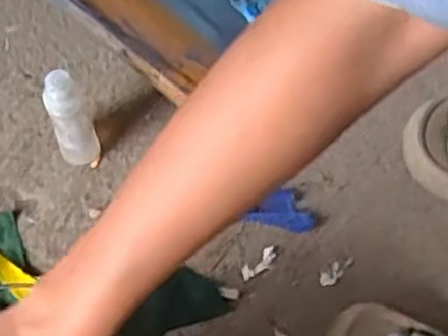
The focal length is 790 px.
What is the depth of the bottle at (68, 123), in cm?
61.6
